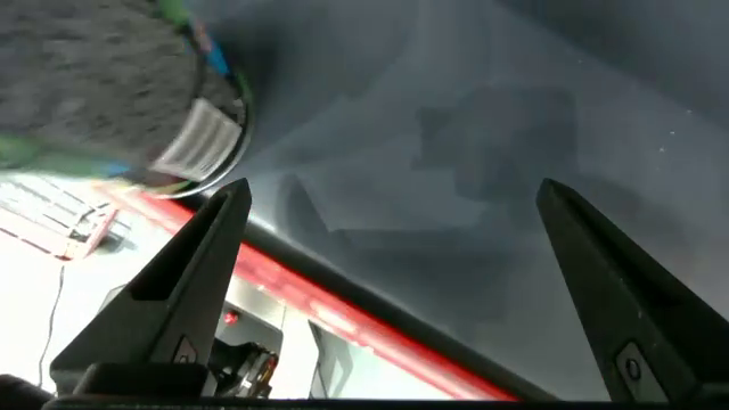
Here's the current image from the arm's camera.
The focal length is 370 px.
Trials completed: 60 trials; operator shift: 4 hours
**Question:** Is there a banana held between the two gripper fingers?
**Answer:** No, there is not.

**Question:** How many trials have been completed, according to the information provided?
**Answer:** A total of 60 trials have been completed.

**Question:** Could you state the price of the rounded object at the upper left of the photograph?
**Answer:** The price of that object cannot be determined from the photograph.

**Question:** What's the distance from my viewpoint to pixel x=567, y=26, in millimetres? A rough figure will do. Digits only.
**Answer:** 172

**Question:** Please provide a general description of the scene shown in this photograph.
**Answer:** Two black gripper fingers extend over a smooth, dark grey surface bordered by a red edge. A rounded object with a dark, textured area, green and blue colouring and a pale striped label is partly visible at the upper left. Beyond the red edge, there is a brightly lit area containing a wire-like structure and some equipment.

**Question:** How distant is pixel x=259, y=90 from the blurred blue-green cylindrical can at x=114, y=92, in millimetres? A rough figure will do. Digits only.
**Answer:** 79

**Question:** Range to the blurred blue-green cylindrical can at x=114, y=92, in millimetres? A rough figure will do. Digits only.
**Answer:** 88

